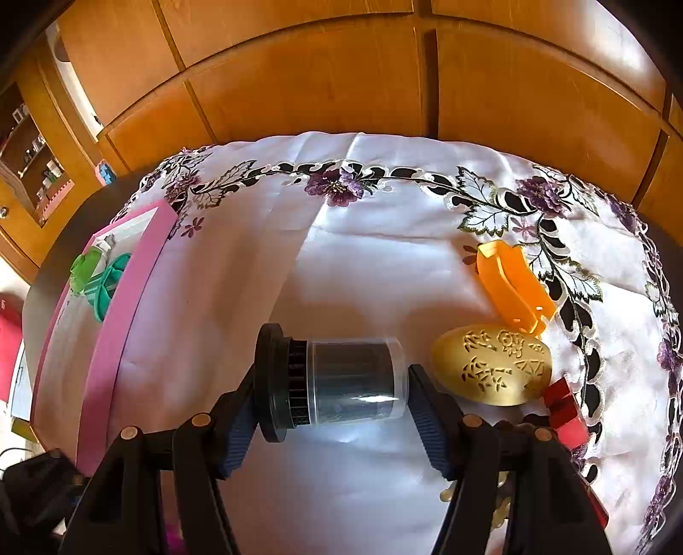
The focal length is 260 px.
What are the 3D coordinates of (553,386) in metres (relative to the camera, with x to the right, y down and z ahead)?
(0.116, 0.047, 0.098)

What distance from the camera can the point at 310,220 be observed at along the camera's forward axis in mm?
206

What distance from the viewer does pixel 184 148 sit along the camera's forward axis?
16.40 inches

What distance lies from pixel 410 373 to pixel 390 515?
79mm

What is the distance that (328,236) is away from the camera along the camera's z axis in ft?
0.636

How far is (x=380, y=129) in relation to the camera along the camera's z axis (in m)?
0.312

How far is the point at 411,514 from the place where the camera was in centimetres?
9.6

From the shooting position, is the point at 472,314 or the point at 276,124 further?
the point at 276,124

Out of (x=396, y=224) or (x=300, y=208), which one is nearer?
(x=396, y=224)

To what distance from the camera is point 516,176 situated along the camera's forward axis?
0.201 meters

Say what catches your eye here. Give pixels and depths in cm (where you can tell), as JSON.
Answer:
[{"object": "clear canister", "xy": [337, 380]}, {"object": "orange clip", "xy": [512, 286], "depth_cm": 13.0}, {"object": "tray", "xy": [115, 333], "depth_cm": 16.3}]

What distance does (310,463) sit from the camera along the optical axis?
0.393 feet

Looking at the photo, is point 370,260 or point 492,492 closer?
point 492,492

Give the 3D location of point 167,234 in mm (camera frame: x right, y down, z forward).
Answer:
(-180, -68, 233)

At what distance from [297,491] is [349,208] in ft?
0.667

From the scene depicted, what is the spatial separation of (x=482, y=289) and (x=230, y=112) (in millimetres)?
450

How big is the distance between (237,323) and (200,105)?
426 mm

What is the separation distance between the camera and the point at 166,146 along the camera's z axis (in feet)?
1.386
